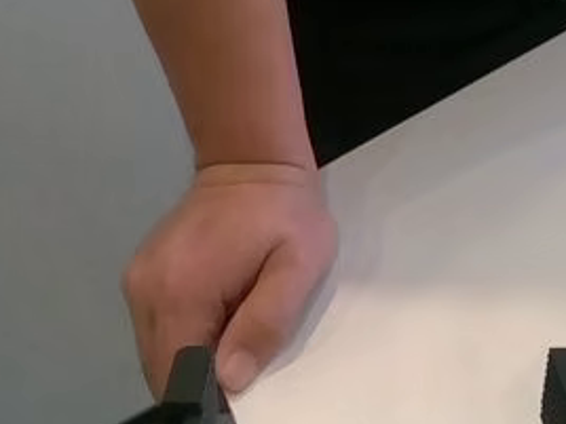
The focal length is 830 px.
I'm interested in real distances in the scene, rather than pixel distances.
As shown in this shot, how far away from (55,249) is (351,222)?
1.06 metres

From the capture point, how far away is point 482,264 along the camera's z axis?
0.31m

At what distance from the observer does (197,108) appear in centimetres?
34.5

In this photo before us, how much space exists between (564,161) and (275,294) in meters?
0.14

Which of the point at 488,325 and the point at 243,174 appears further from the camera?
the point at 243,174

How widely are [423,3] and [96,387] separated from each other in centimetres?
113.9

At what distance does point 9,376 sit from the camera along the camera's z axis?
4.750ft

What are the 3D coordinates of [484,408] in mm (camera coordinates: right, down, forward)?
(64, 62, 264)

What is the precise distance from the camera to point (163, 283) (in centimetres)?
31.2

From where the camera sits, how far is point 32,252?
135.1 centimetres

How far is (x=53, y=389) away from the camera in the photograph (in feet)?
4.87

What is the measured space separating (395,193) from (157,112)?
0.96 metres

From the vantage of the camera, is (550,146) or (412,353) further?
(550,146)

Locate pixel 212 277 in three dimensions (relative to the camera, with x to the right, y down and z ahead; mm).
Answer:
(-26, 24, 315)

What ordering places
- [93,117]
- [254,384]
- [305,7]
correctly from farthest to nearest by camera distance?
[93,117] → [305,7] → [254,384]

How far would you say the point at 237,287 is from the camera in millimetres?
319

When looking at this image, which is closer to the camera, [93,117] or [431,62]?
[431,62]

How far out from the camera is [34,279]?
1373 mm

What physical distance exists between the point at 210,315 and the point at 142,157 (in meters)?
1.03

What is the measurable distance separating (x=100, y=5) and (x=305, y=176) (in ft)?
3.06

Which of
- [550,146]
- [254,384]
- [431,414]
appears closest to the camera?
[431,414]

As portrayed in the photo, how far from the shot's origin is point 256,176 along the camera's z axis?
34.1 centimetres

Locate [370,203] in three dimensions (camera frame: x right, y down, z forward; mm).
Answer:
(41, -4, 380)
